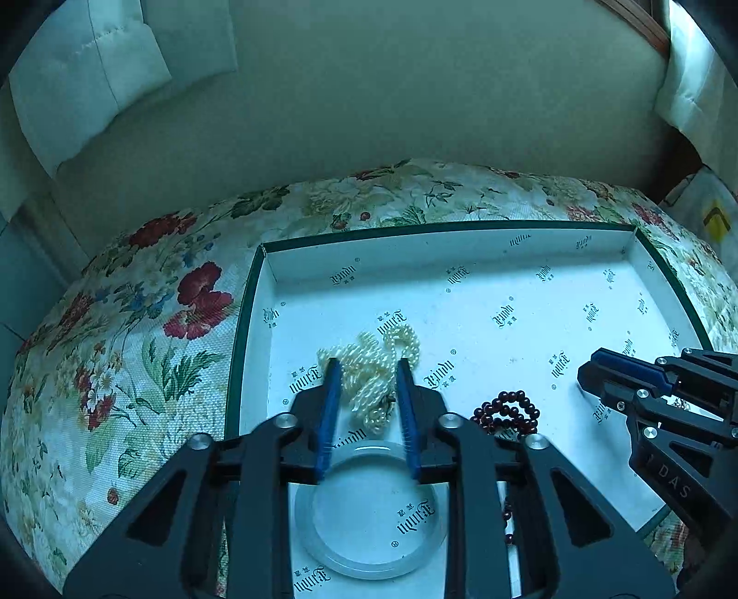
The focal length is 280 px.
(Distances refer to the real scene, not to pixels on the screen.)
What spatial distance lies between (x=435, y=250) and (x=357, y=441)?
4.96 inches

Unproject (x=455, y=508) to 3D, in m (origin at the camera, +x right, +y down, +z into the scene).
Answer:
(0.018, 0.045, 0.046)

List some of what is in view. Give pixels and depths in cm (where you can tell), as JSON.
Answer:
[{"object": "pale upholstered backrest", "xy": [369, 92], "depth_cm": 28.9}, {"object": "pale jade bangle", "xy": [369, 507]}, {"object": "white printed box tray", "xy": [577, 258], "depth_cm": 19.3}, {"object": "dark red bead string", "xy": [505, 410]}, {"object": "floral cushion", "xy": [139, 360], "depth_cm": 15.7}]

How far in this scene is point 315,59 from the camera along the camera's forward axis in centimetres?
24.3

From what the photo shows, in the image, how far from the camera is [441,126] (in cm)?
33.4

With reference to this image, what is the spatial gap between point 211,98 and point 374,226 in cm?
27.6

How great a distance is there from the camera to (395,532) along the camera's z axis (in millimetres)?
96

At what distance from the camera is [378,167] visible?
1.025ft

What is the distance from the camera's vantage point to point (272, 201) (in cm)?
29.8

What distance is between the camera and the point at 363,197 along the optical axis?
265 millimetres

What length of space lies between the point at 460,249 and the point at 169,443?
0.23 m

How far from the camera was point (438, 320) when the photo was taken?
6.59 inches

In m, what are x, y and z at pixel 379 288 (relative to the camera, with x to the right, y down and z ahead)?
(0.007, -0.006, 0.185)

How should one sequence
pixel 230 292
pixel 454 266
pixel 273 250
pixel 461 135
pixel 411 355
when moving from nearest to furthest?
1. pixel 411 355
2. pixel 273 250
3. pixel 454 266
4. pixel 230 292
5. pixel 461 135

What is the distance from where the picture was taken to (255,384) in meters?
0.13

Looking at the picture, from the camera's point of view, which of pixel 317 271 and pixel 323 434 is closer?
pixel 323 434

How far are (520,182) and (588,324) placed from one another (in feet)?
0.71
